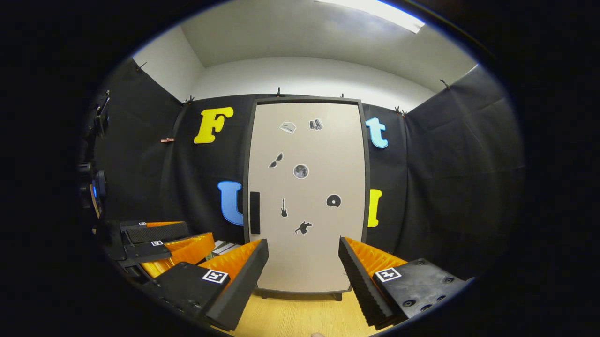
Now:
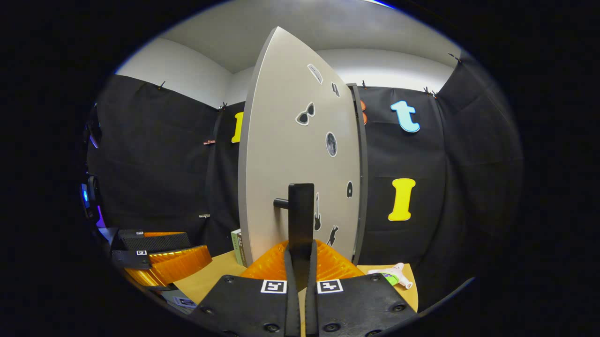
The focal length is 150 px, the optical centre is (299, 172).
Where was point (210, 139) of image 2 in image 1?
[169, 136]
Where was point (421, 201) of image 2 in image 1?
[386, 209]
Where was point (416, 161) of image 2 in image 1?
[382, 174]
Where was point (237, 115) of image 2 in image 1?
[204, 112]
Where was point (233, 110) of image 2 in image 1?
[199, 106]
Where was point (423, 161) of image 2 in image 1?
[388, 174]
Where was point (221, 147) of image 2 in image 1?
[181, 147]
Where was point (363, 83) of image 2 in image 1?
[341, 96]
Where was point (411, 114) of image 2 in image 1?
[382, 131]
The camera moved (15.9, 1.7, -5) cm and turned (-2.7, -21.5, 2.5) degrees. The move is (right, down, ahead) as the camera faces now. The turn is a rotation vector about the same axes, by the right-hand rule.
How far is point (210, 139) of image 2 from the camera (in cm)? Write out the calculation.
In image 1: (169, 136)
Lens distortion: too large to triangulate
Depth: about 119.3 cm
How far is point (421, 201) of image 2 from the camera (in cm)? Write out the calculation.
In image 1: (386, 209)
Lens distortion: too large to triangulate
Depth: about 63.7 cm
